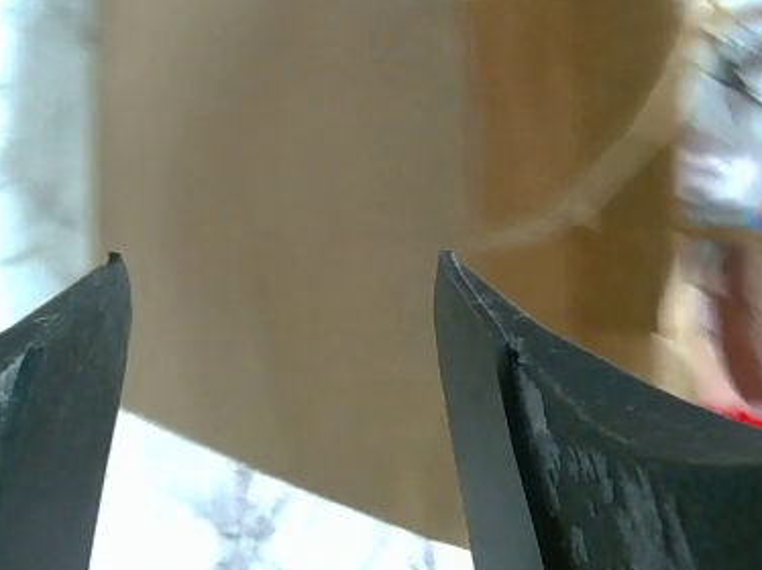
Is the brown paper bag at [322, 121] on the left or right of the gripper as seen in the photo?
right
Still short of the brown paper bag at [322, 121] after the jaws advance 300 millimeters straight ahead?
no
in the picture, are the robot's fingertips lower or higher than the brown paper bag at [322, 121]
lower
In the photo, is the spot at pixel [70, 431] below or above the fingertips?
below
